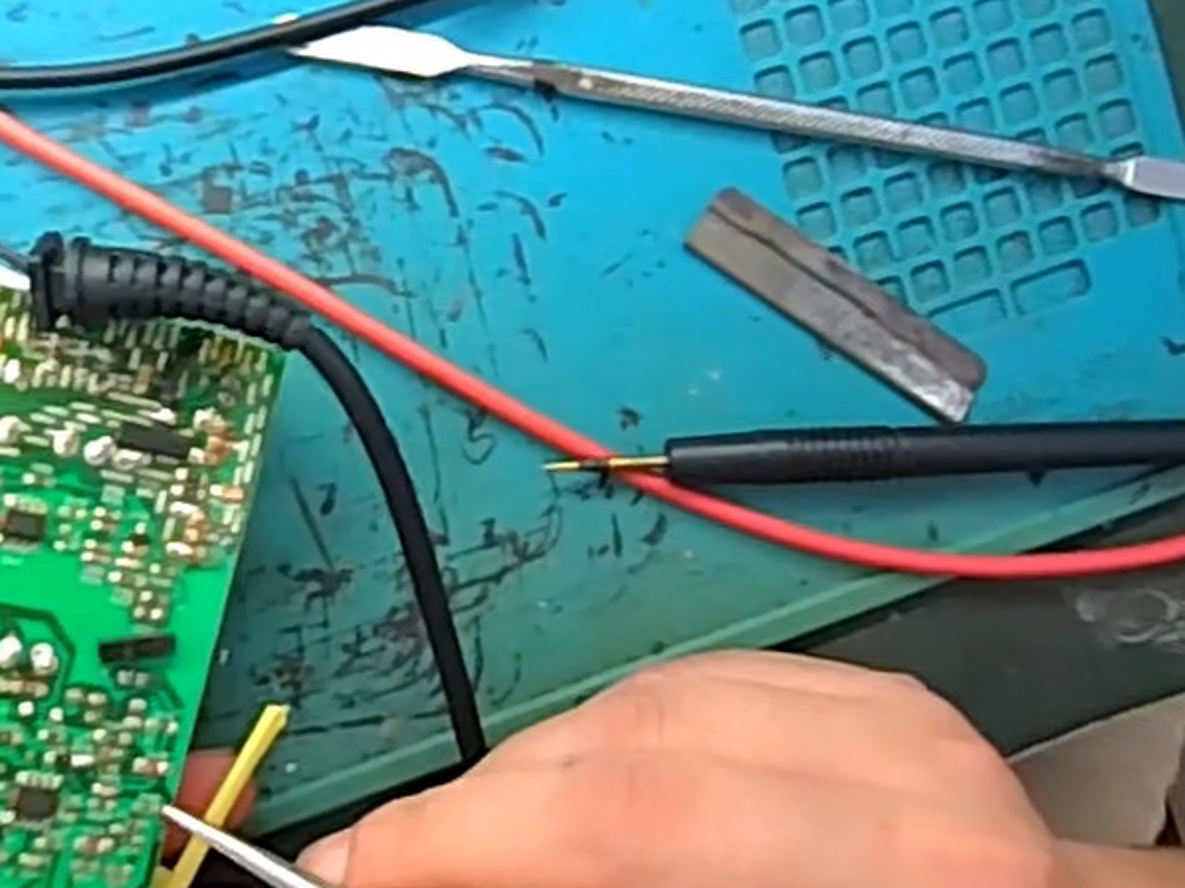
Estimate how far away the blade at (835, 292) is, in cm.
22.5
